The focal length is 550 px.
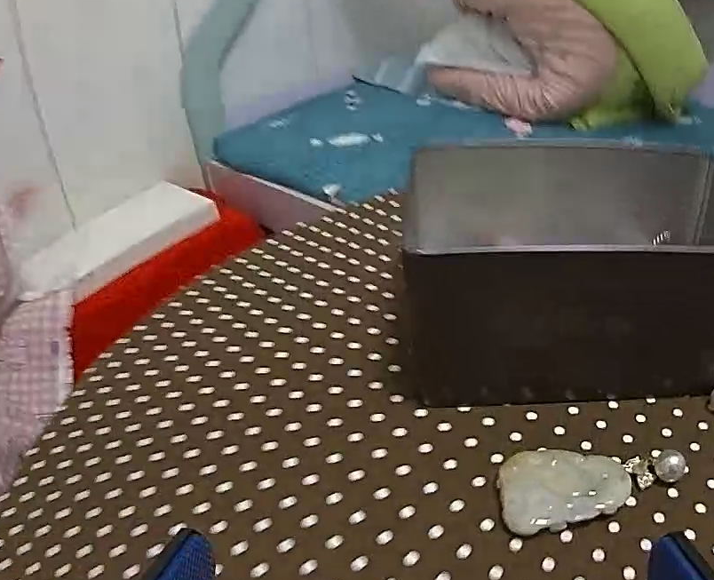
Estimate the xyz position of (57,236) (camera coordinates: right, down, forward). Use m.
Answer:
(-0.778, -0.166, 1.261)

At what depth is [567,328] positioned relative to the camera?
17.5 centimetres

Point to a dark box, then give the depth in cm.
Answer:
[596,308], 16.9 cm

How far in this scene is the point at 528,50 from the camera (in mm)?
1217

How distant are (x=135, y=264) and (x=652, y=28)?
1.31m

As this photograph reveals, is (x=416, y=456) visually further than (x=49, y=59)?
No

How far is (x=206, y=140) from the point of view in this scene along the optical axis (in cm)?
143.5

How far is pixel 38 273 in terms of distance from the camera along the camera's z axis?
112.1 cm

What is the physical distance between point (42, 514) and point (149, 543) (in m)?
0.06

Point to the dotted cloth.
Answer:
[341,433]

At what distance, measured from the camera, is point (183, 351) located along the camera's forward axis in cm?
25.8

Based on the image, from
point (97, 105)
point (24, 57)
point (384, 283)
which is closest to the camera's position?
point (384, 283)

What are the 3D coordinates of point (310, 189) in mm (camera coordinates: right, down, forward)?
(-99, -210, 1122)

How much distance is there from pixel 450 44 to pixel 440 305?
1.39 meters

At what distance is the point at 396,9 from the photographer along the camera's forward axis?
1.66 meters

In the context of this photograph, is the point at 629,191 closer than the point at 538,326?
No

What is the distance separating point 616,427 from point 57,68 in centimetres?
138.1

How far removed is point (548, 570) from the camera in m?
0.14

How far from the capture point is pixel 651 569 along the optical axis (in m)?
0.09
